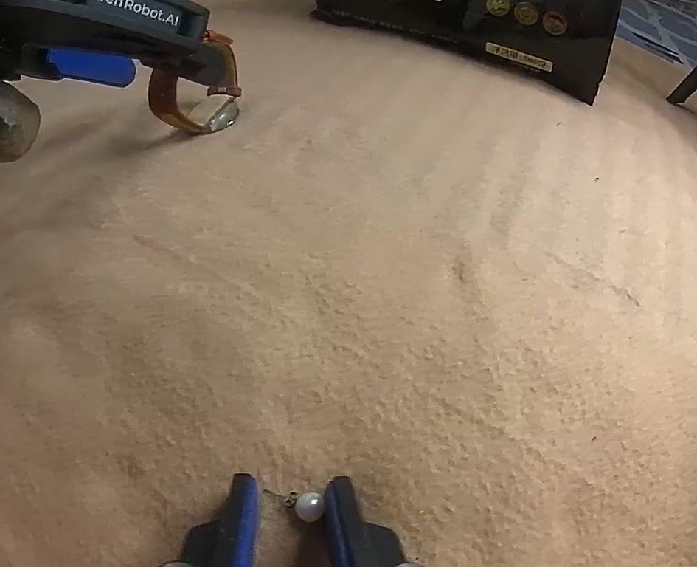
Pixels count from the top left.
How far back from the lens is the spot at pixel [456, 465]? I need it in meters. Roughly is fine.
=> 0.12 meters
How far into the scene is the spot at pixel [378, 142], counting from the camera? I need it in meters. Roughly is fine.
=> 0.21 meters
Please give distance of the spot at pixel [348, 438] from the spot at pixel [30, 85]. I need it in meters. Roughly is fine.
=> 0.41 meters
